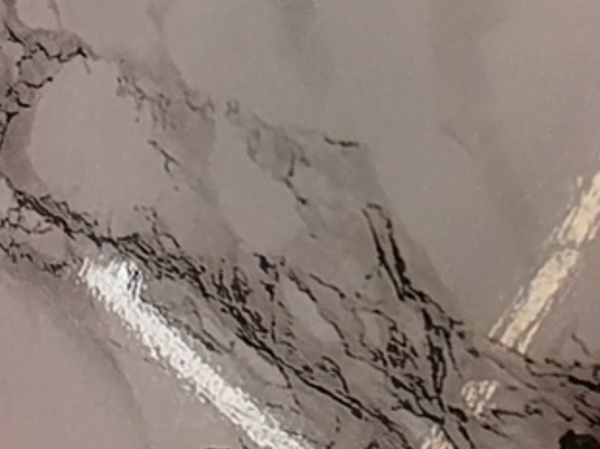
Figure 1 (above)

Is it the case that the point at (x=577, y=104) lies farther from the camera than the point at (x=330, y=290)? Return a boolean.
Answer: false
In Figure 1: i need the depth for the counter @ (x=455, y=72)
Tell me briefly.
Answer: Maybe 129 mm.
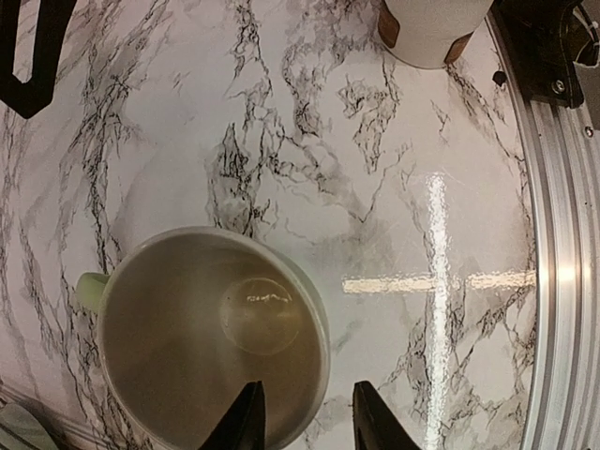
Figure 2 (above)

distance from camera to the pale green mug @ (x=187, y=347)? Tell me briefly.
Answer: That's 141 mm.
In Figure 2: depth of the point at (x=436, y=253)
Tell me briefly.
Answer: I'd say 187 mm.
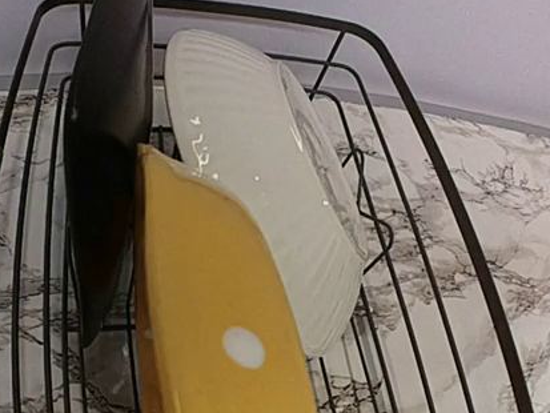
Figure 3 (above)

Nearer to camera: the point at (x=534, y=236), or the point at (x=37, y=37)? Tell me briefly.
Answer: The point at (x=37, y=37) sits closer.
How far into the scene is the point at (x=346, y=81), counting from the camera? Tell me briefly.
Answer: 473 mm from the camera.
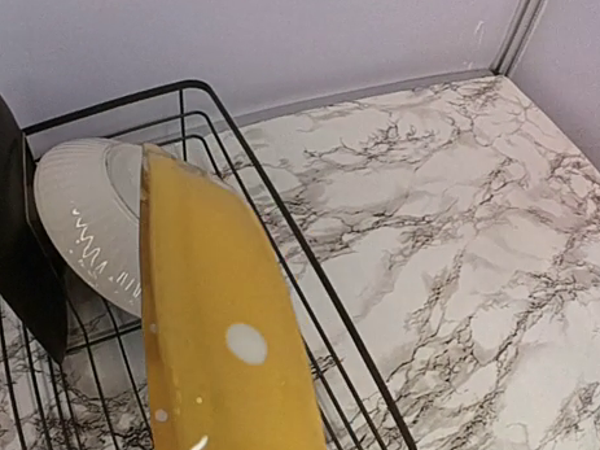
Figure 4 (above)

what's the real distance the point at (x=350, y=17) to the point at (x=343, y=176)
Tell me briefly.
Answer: It's about 221 mm.
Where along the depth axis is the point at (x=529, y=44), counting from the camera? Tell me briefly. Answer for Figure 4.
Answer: Looks like 700 mm.
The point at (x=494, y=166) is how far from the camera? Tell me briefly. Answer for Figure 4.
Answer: About 573 mm from the camera.
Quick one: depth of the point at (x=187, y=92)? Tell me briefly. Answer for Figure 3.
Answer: 181 mm from the camera.
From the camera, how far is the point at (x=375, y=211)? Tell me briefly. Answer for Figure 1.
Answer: Somewhere near 138 mm.
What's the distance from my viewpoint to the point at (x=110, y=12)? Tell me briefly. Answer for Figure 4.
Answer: Close to 387 mm.
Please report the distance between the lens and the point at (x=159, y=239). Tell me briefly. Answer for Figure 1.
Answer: Its depth is about 170 mm.
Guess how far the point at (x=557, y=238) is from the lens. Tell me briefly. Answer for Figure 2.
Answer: It's 181 mm away.
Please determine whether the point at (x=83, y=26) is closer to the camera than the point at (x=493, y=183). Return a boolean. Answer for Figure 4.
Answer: true
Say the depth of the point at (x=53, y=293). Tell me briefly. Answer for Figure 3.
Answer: The camera is 266 mm from the point at (x=53, y=293).
